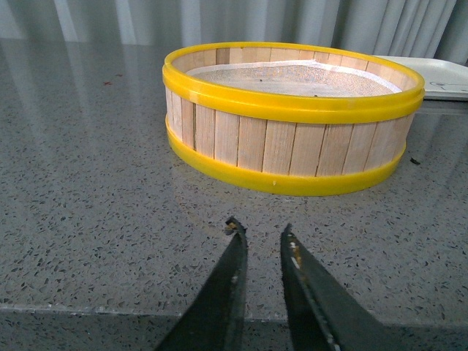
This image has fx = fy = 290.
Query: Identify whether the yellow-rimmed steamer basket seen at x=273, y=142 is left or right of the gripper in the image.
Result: right
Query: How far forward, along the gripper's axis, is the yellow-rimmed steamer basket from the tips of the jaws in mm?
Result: about 91 mm
